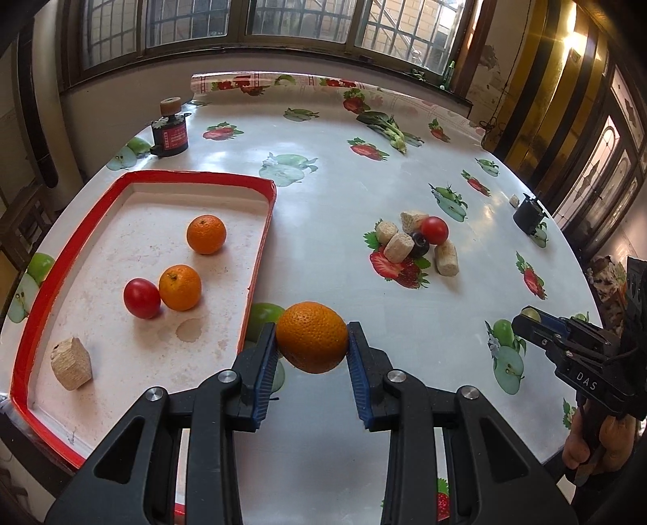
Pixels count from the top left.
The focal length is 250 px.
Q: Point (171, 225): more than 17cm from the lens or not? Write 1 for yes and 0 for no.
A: 1
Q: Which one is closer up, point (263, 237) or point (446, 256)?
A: point (263, 237)
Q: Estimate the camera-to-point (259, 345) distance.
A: roughly 9.3cm
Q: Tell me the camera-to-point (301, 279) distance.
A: roughly 22.1cm
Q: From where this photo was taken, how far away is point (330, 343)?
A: roughly 9.8cm
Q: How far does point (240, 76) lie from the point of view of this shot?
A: roughly 42.5cm
